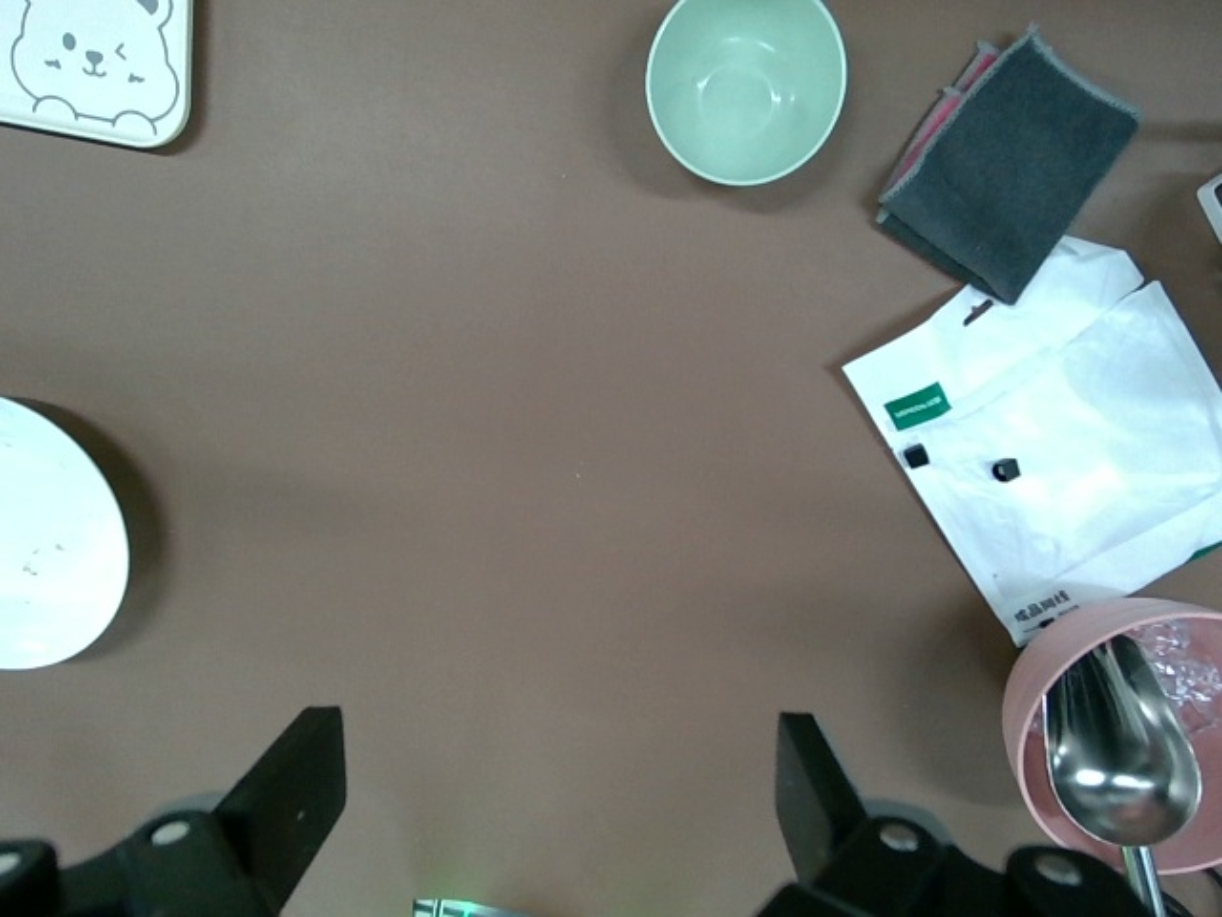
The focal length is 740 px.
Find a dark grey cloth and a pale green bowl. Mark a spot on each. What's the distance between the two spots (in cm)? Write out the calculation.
Dark grey cloth: pixel (999, 182), depth ≈ 48.5 cm
Pale green bowl: pixel (745, 75), depth ≈ 48.0 cm
Difference in the image plane ≈ 18.2 cm
Depth difference = 48.5 - 48.0 = 0.5 cm
Total distance = √(difference in the image plane² + depth difference²) = √(18.2² + 0.5²) = 18.2 cm
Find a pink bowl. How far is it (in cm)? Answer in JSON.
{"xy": [1093, 625], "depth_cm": 49.2}
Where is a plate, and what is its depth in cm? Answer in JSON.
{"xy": [65, 558], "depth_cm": 58.7}
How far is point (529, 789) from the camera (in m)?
0.624
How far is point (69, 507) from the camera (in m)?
0.576
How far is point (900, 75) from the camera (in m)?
0.485
